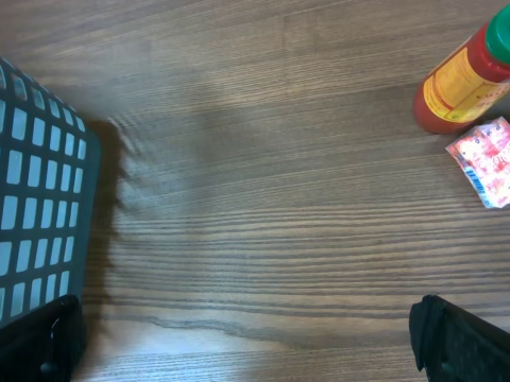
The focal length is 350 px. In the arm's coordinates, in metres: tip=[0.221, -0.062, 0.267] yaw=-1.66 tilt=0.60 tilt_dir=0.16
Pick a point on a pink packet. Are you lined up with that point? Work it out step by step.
Pink packet: pixel (500, 160)
Spot straight below the gripper: (294, 254)
Offset right in the image: about 0.195 m
Offset up in the image: about 0.092 m
Image right, in the arm's axes = (cos(yaw), sin(yaw)) = (cos(-1.66), sin(-1.66)) = (-0.089, -0.996)
Image up, in the arm's axes = (-sin(yaw), cos(yaw)) = (0.996, -0.089)
Move = offset right * image right + offset up * image up = 0.195 * (-0.089, -0.996) + 0.092 * (0.996, -0.089) = (0.074, -0.202) m
Target = tip + move = (0.221, -0.062) + (0.074, -0.202) = (0.295, -0.264) m
Length of the move = sqrt(0.074^2 + (-0.202)^2) = 0.215 m
Lined up (within 0.02 m)? 0.215 >= 0.02, so no
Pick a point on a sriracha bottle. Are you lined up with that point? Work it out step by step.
Sriracha bottle: pixel (479, 64)
Spot straight below the gripper: (294, 254)
Offset right in the image: about 0.134 m
Offset up in the image: about 0.140 m
Image right, in the arm's axes = (cos(yaw), sin(yaw)) = (cos(-1.66), sin(-1.66)) = (-0.089, -0.996)
Image up, in the arm's axes = (-sin(yaw), cos(yaw)) = (0.996, -0.089)
Move = offset right * image right + offset up * image up = 0.134 * (-0.089, -0.996) + 0.140 * (0.996, -0.089) = (0.128, -0.146) m
Target = tip + move = (0.221, -0.062) + (0.128, -0.146) = (0.349, -0.208) m
Length of the move = sqrt(0.128^2 + (-0.146)^2) = 0.194 m
Lined up (within 0.02 m)? 0.194 >= 0.02, so no
